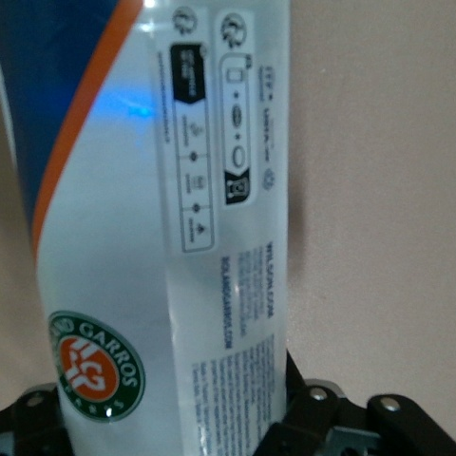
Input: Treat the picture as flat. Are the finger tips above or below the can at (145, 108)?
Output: Below
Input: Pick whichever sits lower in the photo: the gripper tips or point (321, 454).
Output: Point (321, 454)
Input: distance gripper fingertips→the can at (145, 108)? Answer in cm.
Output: Approx. 12.3 cm
